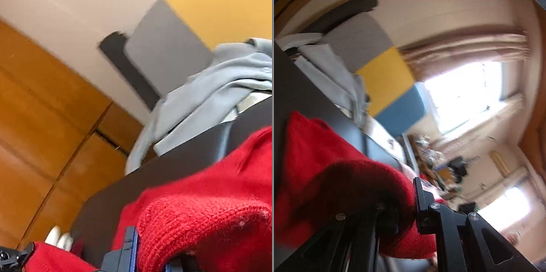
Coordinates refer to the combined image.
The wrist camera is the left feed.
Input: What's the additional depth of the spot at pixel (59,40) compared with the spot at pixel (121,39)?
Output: 0.24 m
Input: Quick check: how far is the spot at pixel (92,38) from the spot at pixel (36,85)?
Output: 0.48 m
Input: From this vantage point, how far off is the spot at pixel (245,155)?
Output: 0.28 m
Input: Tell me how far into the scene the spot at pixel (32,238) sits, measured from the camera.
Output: 1.02 m
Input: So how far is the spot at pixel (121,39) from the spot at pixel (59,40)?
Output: 0.53 m
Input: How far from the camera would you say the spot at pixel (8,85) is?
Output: 1.29 m
